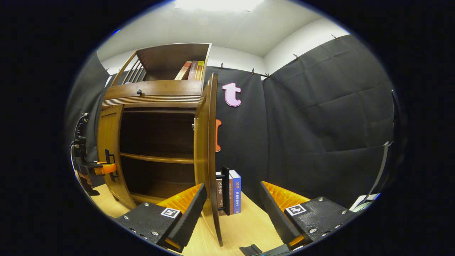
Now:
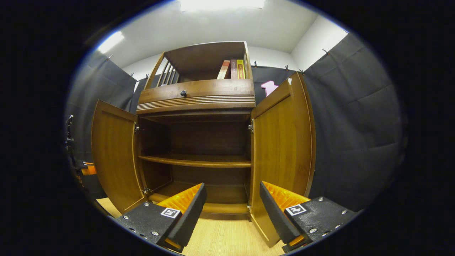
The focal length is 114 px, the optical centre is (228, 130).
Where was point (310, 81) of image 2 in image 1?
[273, 85]
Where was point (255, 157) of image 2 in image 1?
[195, 154]
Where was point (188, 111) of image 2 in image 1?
[142, 109]
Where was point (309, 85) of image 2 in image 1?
[272, 89]
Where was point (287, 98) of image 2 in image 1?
[207, 98]
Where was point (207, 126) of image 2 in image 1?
[163, 124]
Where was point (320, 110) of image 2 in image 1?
[279, 113]
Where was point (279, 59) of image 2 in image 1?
[250, 62]
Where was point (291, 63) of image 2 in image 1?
[260, 67]
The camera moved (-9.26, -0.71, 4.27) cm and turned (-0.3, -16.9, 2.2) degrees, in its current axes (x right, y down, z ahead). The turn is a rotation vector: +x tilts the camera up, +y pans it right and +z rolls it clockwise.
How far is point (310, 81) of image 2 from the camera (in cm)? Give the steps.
Same point in image 1: (273, 85)
Lens distortion: too large to triangulate
Depth ≈ 91.0 cm
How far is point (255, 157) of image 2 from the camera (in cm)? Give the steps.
Same point in image 1: (195, 154)
Lens distortion: too large to triangulate
Depth ≈ 41.4 cm
